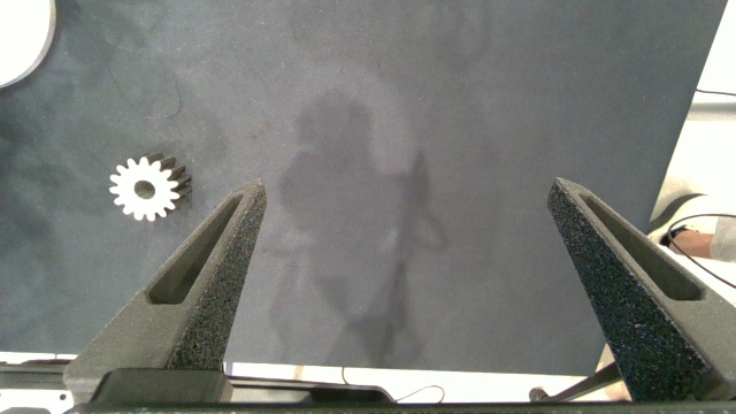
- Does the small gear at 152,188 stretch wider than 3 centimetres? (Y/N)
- Y.
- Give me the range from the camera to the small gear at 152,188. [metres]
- 0.298 metres.
